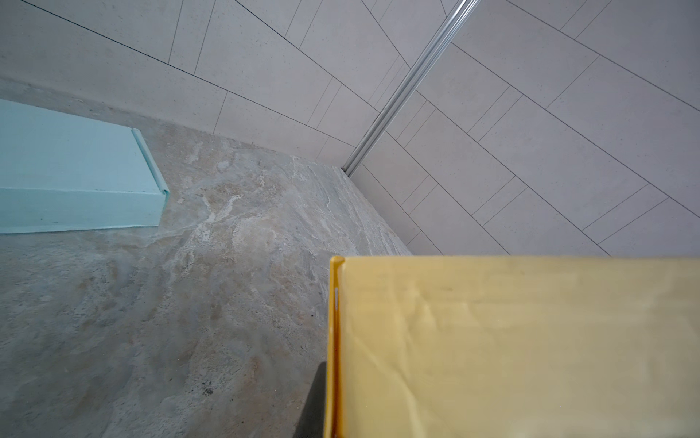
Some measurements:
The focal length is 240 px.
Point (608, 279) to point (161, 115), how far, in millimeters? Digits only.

550

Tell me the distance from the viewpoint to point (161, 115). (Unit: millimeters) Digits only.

416

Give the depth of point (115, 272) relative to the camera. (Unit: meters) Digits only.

0.212

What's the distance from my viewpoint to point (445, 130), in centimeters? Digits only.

69.4

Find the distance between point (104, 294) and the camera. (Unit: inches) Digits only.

7.8

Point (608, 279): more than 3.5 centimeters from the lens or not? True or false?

True.

